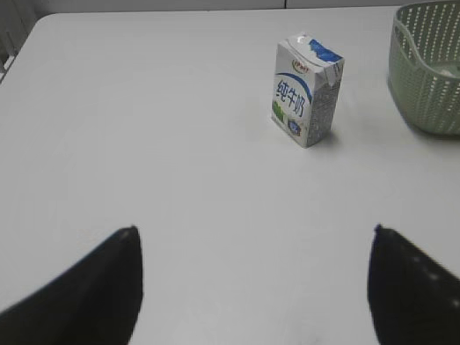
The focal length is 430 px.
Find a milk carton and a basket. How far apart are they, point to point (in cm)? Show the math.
Milk carton: at (309, 69), depth ≈ 43.0 cm
Basket: at (434, 33), depth ≈ 56.0 cm
Difference in the image plane ≈ 19.2 cm
Depth difference = 56.0 - 43.0 = 13.0 cm
Distance = √(difference in the image plane² + depth difference²) = √(19.2² + 13.0²) = 23.2 cm
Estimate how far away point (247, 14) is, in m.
0.721
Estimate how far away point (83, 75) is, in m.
0.596
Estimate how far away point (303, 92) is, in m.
0.449
